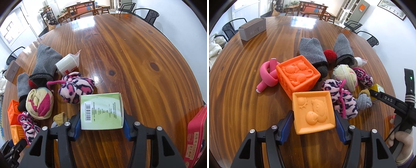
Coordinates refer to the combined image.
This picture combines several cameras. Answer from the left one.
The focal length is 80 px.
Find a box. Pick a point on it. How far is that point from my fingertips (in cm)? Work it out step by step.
Where the fingertips would meet: pixel (102, 110), depth ≈ 12.9 cm
Box: pixel (101, 111), depth ≈ 9.0 cm
Ahead = object depth - fingertip depth = 9.0 - 12.9 = -3.9 cm
Right of the fingertips ≈ -0.1 cm
Down from the fingertips ≈ -1.0 cm
Distance = √(ahead² + right² + down²) = √((-3.9)² + (-0.1)² + (-1.0)²) = 4.0 cm
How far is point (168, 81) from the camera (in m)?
0.14
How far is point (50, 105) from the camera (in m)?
0.12
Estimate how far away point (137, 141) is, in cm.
5.1
